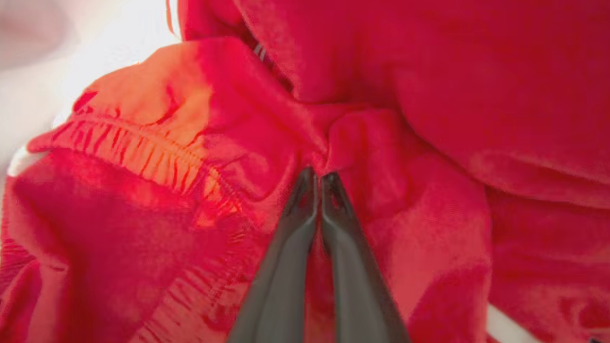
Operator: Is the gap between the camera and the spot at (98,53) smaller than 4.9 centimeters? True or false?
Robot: False
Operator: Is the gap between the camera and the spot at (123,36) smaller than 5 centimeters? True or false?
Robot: False
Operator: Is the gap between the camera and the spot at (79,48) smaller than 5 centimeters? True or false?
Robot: False
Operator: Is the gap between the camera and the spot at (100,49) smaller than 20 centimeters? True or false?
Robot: True
